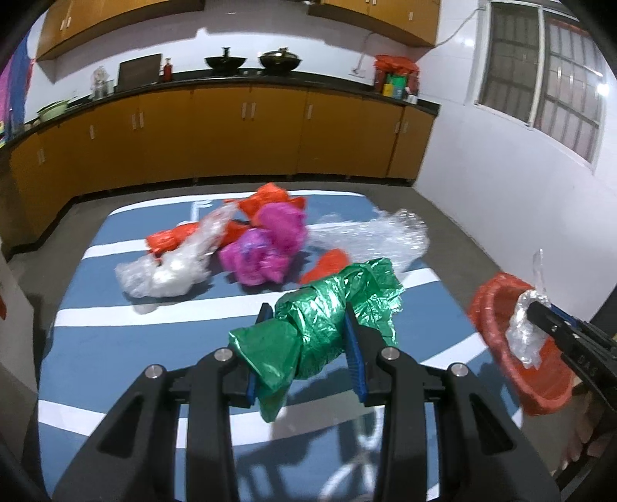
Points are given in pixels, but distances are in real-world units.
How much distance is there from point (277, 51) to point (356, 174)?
45.55 inches

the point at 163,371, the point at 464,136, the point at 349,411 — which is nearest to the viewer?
the point at 163,371

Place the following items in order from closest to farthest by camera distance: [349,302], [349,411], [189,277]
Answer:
[349,302] → [349,411] → [189,277]

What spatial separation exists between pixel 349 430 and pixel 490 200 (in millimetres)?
1743

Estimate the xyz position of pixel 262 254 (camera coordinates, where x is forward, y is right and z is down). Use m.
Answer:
(0.253, -0.048, 0.003)

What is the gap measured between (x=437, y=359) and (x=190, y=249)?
0.987 ft

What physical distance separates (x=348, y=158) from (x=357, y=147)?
0.116 metres

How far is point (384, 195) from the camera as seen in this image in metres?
1.759

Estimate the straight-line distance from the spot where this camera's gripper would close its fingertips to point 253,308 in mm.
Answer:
130

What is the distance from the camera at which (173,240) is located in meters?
0.275

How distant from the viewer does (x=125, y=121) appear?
3.309 ft

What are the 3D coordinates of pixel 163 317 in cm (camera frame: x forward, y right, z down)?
(21.3, -15.3, 7.0)

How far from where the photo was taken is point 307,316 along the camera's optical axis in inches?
4.03

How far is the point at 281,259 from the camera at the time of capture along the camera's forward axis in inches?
10.35

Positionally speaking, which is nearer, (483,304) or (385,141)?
(483,304)

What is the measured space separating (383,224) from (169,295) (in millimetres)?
337

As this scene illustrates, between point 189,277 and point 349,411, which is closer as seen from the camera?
point 349,411

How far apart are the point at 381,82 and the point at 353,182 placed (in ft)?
3.367

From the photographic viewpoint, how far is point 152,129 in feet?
3.708

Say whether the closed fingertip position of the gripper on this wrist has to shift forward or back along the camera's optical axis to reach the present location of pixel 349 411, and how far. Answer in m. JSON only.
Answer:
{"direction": "forward", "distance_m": 0.038}

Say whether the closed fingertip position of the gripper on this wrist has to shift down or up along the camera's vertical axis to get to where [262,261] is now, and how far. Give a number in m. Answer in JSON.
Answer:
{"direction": "up", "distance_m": 0.025}

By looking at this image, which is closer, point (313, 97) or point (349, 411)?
point (349, 411)

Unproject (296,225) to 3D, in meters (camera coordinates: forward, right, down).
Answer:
(0.272, -0.012, -0.031)

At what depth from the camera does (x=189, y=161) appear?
137.0 centimetres

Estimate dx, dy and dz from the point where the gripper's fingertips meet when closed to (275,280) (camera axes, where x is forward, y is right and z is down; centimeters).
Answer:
(13.0, -3.4, -0.4)

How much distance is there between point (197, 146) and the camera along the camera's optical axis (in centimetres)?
132.1

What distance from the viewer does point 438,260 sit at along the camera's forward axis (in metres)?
1.213
